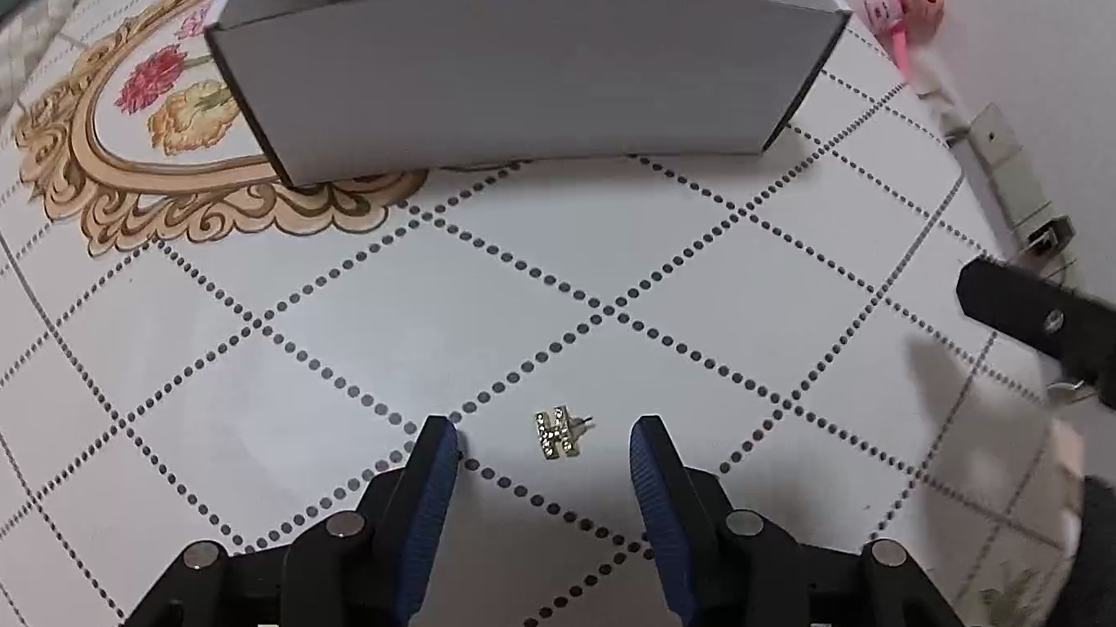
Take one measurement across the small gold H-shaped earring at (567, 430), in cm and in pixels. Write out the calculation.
Actual span: about 1.4 cm
Edge pixels: (537, 438), (589, 426)
Span in the image = sqrt((589 - 537)^2 + (438 - 426)^2) = 53 px
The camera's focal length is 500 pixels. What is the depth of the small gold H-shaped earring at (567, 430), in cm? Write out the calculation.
Depth = focal length * actual span / span in the image = 500 * 1.4 / 53 = 13.2 cm
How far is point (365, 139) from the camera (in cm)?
14.1
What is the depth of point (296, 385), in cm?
13.0
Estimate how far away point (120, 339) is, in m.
0.129
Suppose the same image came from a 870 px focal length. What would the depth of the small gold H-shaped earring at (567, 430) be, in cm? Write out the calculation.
Depth = focal length * actual span / span in the image = 870 * 1.4 / 53 = 23.0 cm
